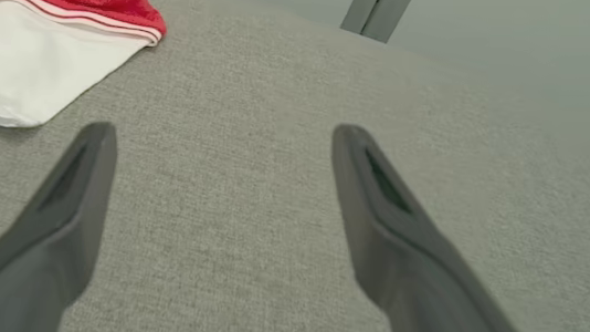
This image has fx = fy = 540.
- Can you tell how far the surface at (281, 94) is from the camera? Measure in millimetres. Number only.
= 336
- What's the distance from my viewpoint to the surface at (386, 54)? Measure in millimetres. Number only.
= 460
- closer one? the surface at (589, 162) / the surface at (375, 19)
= surface at (589, 162)
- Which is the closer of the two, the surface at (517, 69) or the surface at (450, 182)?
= surface at (450, 182)
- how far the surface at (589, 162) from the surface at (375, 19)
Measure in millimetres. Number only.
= 426
